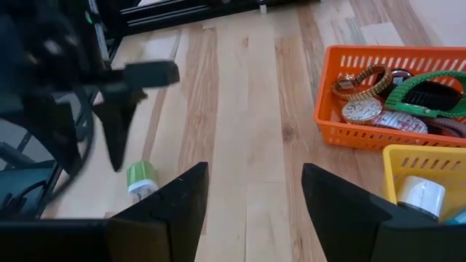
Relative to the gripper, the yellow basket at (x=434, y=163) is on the right.
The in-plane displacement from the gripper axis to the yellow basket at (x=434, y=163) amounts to 15.9cm right and 3.9cm down.
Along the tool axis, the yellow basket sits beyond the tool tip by 8.1cm.
